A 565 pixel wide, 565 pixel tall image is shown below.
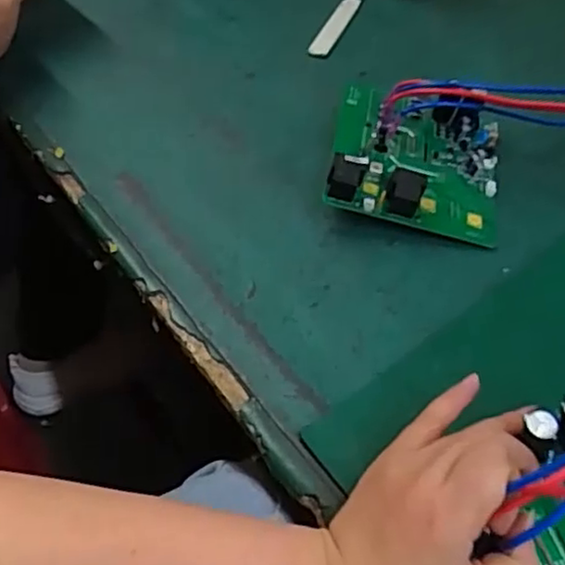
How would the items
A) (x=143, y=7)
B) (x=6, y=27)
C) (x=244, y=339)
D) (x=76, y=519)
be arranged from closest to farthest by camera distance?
(x=76, y=519) < (x=244, y=339) < (x=6, y=27) < (x=143, y=7)

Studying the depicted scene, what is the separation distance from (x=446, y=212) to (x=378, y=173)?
6.2 centimetres

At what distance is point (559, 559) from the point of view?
0.35m

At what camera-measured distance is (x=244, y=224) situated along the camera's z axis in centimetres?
53.6

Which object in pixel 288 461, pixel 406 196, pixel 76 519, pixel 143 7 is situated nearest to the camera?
pixel 76 519

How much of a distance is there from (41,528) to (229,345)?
7.18 inches

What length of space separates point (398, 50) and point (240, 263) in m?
0.32

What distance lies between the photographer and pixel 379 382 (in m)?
0.44

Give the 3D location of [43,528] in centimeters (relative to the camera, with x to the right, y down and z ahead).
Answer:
(-11.1, 11.4, 31.1)

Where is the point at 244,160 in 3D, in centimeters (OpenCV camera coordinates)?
(-3.3, -10.7, 57.6)

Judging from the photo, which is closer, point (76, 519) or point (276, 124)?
point (76, 519)

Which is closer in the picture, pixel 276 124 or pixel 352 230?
pixel 352 230

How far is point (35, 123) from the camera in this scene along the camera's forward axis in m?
0.61

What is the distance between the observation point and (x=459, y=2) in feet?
2.36

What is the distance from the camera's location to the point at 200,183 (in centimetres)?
56.5

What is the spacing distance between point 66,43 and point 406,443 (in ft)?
1.77

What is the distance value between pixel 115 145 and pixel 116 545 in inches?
14.77

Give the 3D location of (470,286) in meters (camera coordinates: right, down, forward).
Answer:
(0.140, 0.002, 0.499)

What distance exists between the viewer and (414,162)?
557 millimetres

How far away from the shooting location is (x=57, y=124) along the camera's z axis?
0.61 metres

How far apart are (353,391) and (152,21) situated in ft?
1.68

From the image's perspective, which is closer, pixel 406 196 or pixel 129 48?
pixel 406 196

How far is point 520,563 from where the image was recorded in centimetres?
33.5
